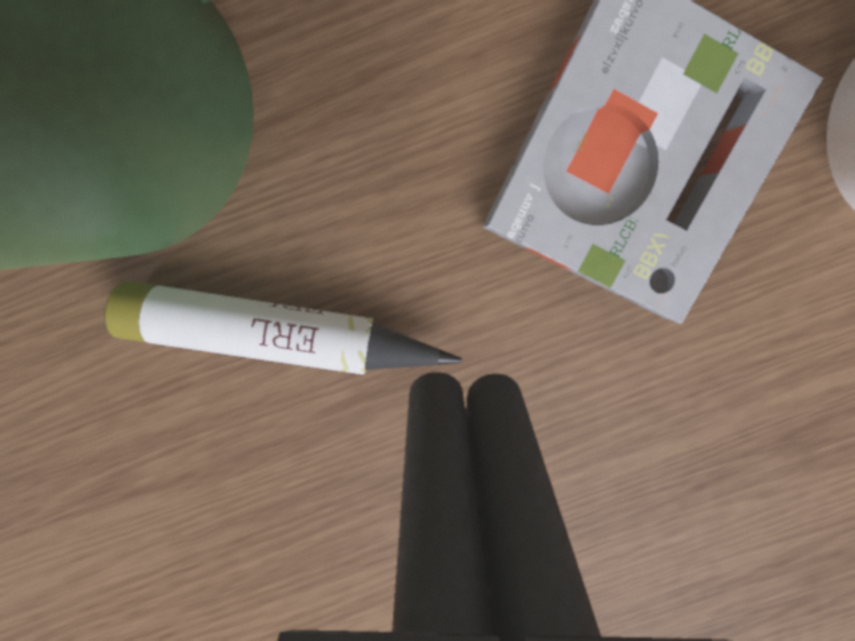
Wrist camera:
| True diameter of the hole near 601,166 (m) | 0.04 |
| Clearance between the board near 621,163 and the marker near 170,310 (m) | 0.04 |
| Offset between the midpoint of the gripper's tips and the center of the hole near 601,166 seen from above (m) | 0.08 |
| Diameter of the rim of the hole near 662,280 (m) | 0.01 |
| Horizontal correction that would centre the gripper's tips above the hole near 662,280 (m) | 0.08 |
